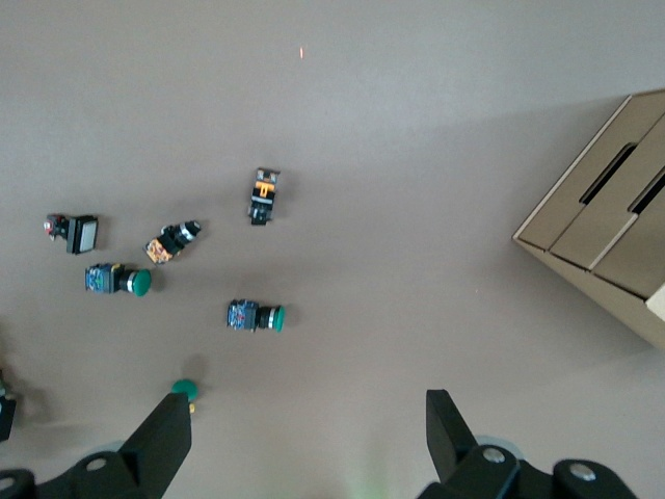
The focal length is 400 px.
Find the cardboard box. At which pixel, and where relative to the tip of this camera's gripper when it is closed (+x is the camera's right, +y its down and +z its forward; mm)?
(608, 212), offset (311, -102, 274)

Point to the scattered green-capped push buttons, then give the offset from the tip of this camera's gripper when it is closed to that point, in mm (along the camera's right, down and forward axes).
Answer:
(255,315), offset (-103, 32, 409)

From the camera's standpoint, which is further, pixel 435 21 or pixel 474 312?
pixel 474 312

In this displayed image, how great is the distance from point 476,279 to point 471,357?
0.129m

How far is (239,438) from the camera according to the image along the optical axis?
65.3cm

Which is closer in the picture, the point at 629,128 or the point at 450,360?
the point at 629,128

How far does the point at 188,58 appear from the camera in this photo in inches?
19.93

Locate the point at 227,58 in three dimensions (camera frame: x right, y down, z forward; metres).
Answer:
(-0.137, -0.244, 0.507)

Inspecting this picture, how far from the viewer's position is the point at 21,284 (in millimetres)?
576

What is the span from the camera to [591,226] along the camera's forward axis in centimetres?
44.7

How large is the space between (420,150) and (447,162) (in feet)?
0.136

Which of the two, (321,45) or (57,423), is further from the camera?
(57,423)

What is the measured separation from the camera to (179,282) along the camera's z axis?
1.909 feet

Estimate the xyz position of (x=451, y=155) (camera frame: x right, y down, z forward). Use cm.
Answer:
(15.9, -13.0, 54.6)

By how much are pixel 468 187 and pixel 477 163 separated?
3.4 cm

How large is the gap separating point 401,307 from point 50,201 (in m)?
0.517

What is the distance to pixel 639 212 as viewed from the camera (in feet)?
1.327

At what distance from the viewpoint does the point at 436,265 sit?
23.09 inches

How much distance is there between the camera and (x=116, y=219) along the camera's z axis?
0.556 meters
